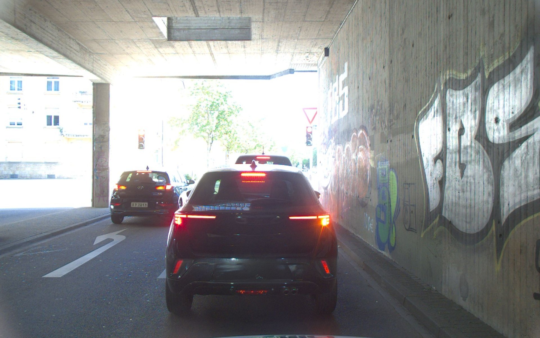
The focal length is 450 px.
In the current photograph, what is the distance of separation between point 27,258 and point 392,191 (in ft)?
19.8

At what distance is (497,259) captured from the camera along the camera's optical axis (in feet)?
13.8

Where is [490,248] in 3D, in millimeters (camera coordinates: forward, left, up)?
(4333, -2059, -747)

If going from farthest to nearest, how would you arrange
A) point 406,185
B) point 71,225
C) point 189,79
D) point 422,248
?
point 189,79, point 71,225, point 406,185, point 422,248

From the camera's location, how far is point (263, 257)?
4218 mm

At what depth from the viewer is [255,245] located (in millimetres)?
4290

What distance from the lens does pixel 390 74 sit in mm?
7473

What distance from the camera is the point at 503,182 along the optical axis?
411cm

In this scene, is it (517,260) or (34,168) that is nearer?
(517,260)

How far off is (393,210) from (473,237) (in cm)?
268

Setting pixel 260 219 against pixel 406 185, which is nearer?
pixel 260 219

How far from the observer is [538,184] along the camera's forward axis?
3578mm

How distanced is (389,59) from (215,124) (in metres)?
47.4

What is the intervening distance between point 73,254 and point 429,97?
619cm

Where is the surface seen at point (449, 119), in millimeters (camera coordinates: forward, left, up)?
(5233, -2015, 509)

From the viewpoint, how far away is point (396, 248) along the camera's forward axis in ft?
23.5

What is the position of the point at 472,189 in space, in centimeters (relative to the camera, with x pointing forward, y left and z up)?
(468, -204, -23)

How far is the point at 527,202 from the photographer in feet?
12.4

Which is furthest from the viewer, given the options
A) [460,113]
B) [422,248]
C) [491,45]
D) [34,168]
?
[34,168]

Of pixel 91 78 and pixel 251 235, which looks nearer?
pixel 251 235

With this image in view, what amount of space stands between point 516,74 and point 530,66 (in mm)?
200

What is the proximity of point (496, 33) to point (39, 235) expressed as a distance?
28.9 feet

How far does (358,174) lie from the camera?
32.2 feet
